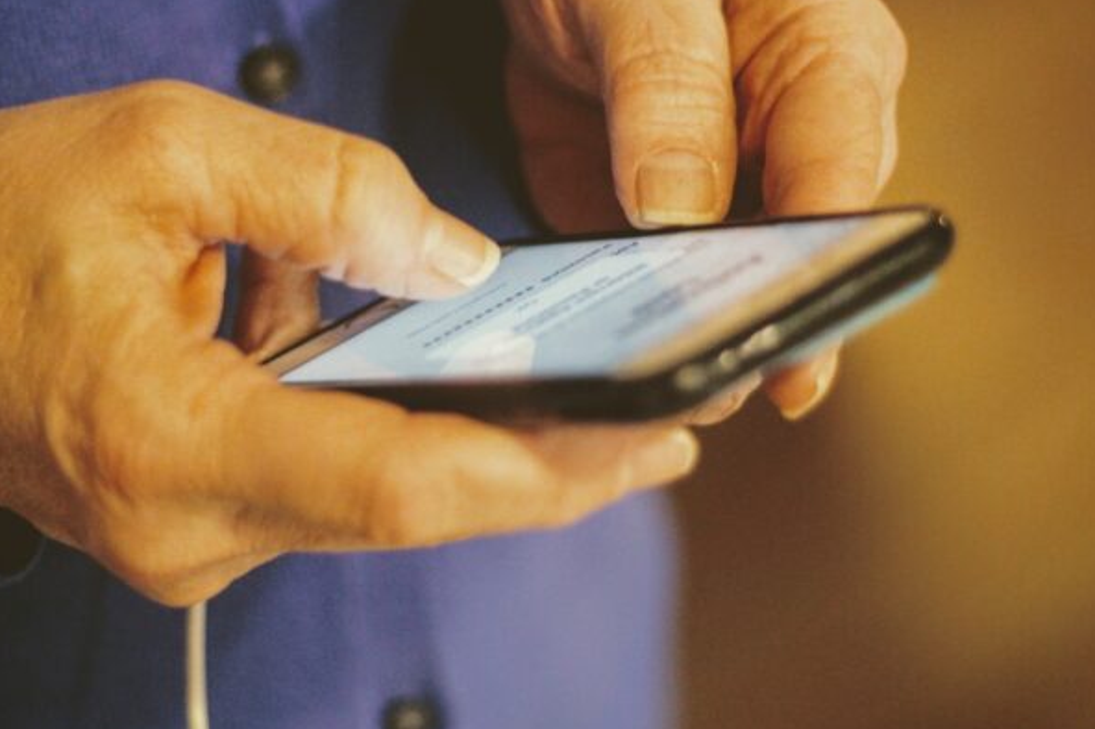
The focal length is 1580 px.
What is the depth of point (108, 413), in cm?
28.7
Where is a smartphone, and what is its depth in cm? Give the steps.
Position in the image: (631, 317)
Edges: (282, 378), (947, 250)
Size in pixels = √((947 - 282)² + (378 - 250)²) = 677 px
Physical size ≈ 11.9 cm
Distance = focal length × physical size / size in pixels = 1580 × 11.9 / 677 = 27.8 cm
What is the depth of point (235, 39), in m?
0.41
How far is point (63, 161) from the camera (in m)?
0.31
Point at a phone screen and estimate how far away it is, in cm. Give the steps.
Position in the image: (576, 306)
Edges: (282, 378), (864, 222)
Size in pixels = √((864 - 282)² + (378 - 222)²) = 603 px
Physical size ≈ 11.6 cm
Distance = focal length × physical size / size in pixels = 1580 × 11.6 / 603 = 30.4 cm
